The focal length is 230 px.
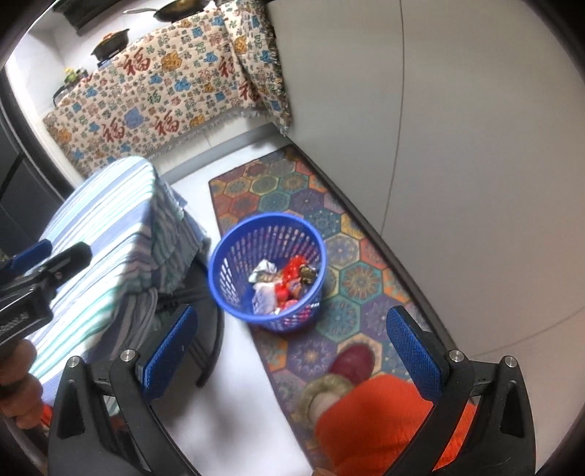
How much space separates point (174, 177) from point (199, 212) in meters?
0.34

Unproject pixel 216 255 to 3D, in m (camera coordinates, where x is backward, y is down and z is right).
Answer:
(-0.475, 0.031, -0.160)

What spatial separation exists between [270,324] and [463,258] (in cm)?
38.2

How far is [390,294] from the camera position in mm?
586

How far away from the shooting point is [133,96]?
62.8 centimetres

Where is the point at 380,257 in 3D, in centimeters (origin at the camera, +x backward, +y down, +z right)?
(-65.3, 5.1, 27.9)

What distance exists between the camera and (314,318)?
0.59m

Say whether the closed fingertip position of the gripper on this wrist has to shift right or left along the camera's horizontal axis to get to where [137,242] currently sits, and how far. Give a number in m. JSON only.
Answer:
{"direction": "left", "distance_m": 0.225}

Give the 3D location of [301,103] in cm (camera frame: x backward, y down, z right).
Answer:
(-62.4, -43.8, 3.6)

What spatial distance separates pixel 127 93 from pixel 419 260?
3.903 ft

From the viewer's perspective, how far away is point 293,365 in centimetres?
53.0

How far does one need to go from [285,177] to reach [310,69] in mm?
524

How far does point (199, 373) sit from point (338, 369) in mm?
416

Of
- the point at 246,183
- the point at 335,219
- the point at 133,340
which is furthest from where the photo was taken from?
the point at 246,183

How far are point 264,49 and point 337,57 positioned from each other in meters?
0.37

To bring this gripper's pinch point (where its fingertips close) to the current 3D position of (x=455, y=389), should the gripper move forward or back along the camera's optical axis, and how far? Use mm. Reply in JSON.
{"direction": "back", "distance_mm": 84}

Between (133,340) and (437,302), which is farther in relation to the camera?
(437,302)

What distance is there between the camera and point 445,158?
0.831ft

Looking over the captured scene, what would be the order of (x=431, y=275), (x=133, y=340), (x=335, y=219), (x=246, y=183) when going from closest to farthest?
(x=133, y=340) < (x=431, y=275) < (x=335, y=219) < (x=246, y=183)

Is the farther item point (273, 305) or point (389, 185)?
point (273, 305)

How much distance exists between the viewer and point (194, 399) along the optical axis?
511mm

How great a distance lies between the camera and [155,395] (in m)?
0.06

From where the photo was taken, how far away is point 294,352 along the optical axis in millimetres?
550

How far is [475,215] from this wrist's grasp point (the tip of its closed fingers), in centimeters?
30.1

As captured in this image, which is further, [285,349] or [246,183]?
[246,183]

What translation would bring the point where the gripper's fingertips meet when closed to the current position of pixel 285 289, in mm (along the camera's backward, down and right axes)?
(-452, 90, -13)

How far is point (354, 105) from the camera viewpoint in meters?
0.39
